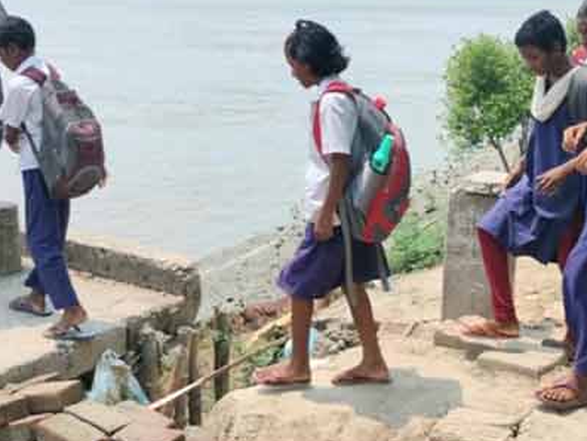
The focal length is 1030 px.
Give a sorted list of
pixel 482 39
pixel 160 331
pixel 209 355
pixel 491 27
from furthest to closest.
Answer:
pixel 491 27 → pixel 482 39 → pixel 209 355 → pixel 160 331

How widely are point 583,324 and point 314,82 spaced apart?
1.45m

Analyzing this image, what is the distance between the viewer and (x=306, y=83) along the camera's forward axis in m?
4.25

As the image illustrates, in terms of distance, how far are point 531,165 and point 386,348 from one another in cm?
121

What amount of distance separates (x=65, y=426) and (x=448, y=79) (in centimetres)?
1151

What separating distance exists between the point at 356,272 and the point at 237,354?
3.99m

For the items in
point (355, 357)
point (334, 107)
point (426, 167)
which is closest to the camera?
point (334, 107)

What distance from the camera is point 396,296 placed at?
795 centimetres

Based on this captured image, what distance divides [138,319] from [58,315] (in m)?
0.50

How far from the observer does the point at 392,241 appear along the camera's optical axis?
38.5ft

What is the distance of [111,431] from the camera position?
412 centimetres

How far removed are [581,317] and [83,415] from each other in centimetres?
207

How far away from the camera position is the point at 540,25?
452 cm

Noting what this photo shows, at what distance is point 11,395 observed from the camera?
4963 mm

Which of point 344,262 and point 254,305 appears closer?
point 344,262

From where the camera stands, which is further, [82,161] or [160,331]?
[160,331]

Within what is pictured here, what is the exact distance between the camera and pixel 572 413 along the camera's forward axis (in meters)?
4.15

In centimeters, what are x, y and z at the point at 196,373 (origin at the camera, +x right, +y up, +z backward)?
(-60, -95, -645)

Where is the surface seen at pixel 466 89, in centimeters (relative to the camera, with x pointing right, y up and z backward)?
(247, 187, -1459)

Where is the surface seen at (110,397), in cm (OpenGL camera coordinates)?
(-94, -90, -536)

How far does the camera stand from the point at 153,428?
4141mm

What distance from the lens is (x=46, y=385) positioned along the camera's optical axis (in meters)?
4.96

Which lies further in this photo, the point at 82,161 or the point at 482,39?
the point at 482,39
